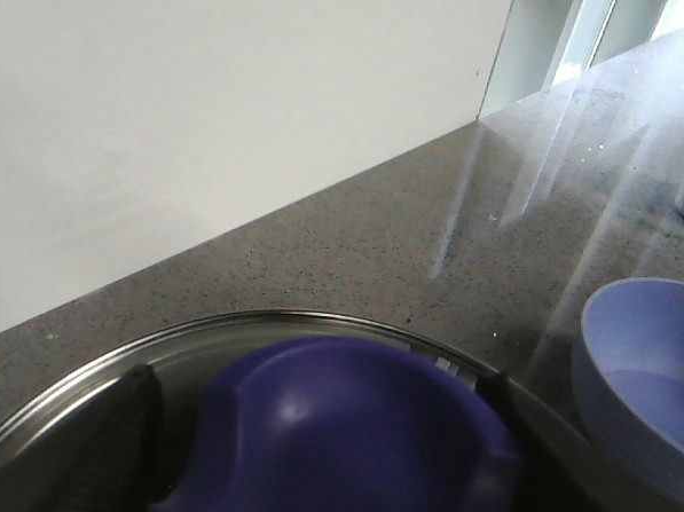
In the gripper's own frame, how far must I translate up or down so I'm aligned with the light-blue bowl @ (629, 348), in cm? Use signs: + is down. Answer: 11.6
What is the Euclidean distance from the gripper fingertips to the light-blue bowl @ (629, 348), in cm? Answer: 32.5
